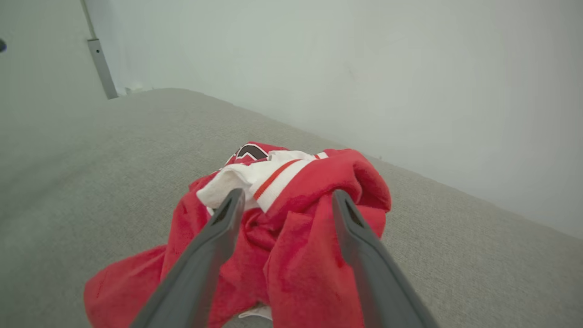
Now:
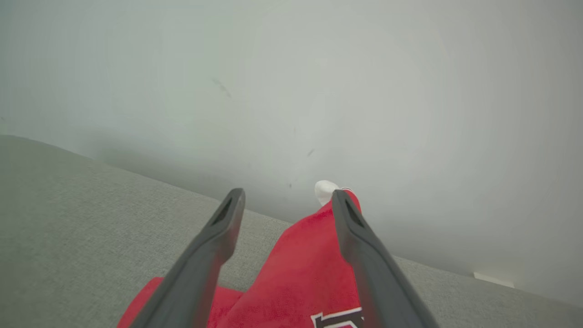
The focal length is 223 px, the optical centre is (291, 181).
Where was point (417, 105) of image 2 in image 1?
[471, 93]
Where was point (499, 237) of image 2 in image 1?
[526, 205]
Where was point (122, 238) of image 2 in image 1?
[283, 137]
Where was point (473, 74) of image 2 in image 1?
[511, 73]
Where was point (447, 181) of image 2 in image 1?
[488, 153]
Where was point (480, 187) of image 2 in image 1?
[513, 159]
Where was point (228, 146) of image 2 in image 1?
[319, 117]
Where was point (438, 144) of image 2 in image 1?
[483, 123]
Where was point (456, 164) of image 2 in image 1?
[496, 139]
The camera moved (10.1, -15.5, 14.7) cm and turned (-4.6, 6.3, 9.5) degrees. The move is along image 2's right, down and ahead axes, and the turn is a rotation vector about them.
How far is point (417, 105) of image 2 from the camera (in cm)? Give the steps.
Same point in image 1: (471, 93)
Lens distortion: too large to triangulate
Depth ≈ 28.1 cm
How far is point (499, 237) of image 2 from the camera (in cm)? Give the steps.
Same point in image 1: (526, 205)
Lens distortion: too large to triangulate
Depth ≈ 35.0 cm
